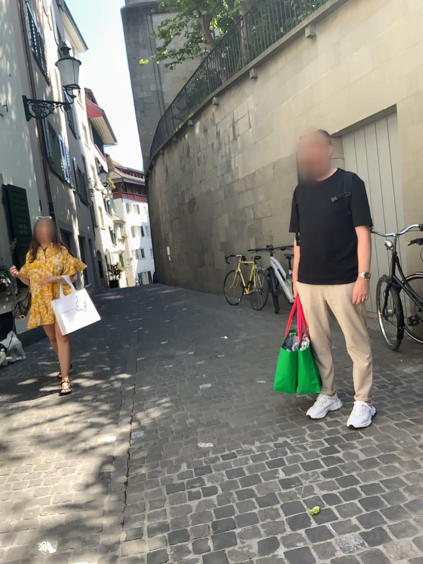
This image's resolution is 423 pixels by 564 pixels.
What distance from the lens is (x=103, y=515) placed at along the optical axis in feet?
7.78

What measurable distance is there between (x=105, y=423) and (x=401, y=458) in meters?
2.15

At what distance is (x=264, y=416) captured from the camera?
3328 mm

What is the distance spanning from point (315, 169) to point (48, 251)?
2.88 m

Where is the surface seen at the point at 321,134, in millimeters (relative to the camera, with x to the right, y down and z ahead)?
(697, -931, 3023)

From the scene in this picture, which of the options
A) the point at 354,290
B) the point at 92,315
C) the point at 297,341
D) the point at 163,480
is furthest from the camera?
the point at 92,315

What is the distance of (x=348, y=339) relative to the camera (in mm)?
2994

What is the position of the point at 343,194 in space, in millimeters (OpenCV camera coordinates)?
(798, -525, 2879)

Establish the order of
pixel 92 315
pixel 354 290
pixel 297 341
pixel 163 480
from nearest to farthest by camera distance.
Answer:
1. pixel 163 480
2. pixel 354 290
3. pixel 297 341
4. pixel 92 315

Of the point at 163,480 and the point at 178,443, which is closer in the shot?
the point at 163,480

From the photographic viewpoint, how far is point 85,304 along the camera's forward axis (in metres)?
4.97

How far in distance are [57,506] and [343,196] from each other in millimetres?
2372

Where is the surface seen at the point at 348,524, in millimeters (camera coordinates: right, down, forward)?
(579, 1040, 2020)

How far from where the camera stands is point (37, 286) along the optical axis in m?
4.64

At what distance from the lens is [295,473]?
2.48 meters

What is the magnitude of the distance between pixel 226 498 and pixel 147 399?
188 cm

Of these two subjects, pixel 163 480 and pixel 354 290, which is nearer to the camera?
pixel 163 480

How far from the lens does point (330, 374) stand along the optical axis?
3.24 m

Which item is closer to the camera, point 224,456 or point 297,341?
point 224,456

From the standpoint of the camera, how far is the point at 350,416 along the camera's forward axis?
118 inches

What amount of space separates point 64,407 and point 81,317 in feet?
3.57

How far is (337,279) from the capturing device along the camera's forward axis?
116 inches

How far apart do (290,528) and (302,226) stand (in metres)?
1.76
